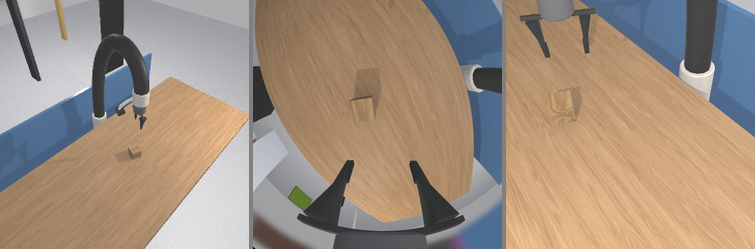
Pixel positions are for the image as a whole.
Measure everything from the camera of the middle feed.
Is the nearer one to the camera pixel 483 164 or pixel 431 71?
pixel 431 71

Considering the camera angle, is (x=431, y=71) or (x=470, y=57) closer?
(x=431, y=71)

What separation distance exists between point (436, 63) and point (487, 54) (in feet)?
0.938

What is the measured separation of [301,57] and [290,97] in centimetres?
13.7

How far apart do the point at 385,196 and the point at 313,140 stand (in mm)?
381

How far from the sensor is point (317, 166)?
38.3 cm

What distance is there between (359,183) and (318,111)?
1.032 feet

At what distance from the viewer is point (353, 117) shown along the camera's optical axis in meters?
0.247

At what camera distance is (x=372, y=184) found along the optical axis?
40.3 cm

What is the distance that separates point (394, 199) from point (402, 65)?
1.781 ft

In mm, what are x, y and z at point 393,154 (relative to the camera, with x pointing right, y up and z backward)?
(51, -94, -341)

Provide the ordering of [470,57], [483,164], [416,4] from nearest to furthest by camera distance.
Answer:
[416,4], [470,57], [483,164]

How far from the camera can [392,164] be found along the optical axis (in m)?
0.358

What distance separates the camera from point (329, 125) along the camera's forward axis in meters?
0.314

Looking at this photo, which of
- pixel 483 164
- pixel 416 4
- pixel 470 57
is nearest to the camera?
pixel 416 4

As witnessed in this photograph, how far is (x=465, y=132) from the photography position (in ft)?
1.002

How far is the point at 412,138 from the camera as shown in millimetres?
319

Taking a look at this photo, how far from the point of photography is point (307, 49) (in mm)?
229

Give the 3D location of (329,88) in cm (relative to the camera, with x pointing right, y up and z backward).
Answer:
(-13.2, 9.6, -27.4)

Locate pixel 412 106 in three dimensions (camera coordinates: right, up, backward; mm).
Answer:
(92, 48, -283)

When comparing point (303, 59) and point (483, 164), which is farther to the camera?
point (483, 164)

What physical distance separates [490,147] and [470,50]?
0.545 metres

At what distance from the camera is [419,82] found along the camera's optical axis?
25.9cm
